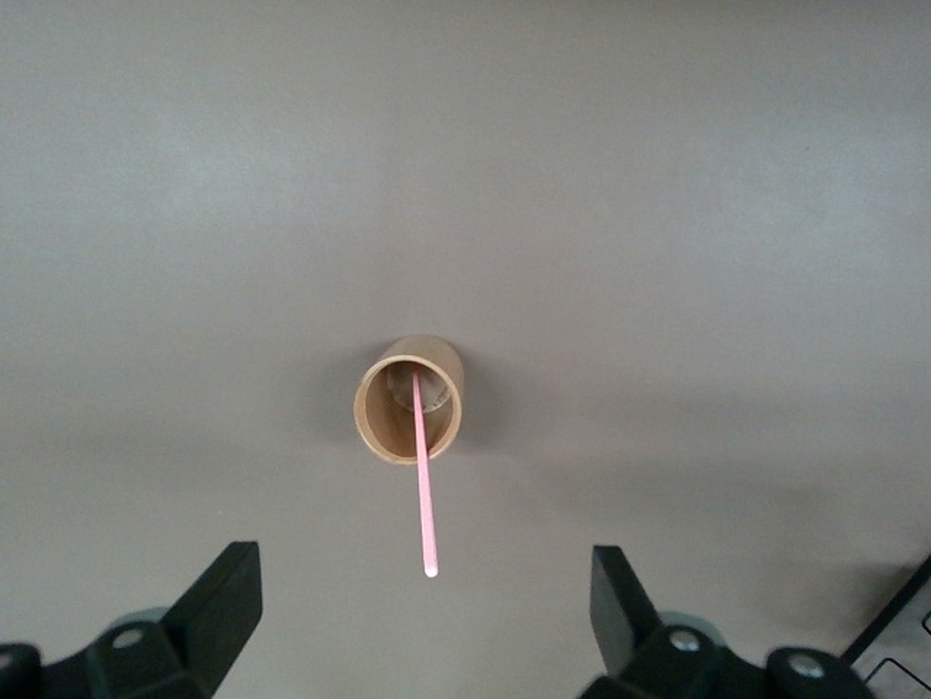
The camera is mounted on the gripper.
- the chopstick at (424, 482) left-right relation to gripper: left
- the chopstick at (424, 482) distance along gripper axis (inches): 8.6
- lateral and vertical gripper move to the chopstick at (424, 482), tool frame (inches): left: 0.7, down: 2.2
